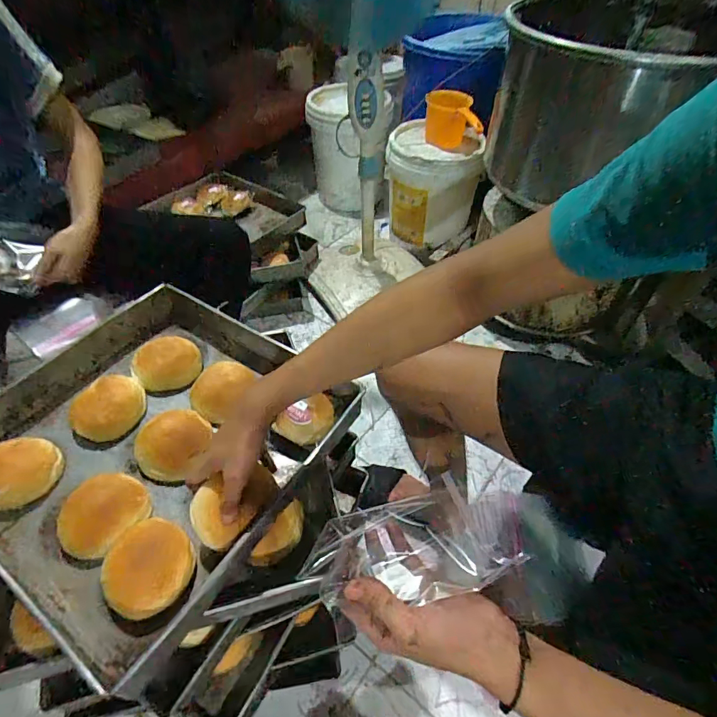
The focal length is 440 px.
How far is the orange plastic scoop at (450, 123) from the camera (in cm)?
140.8
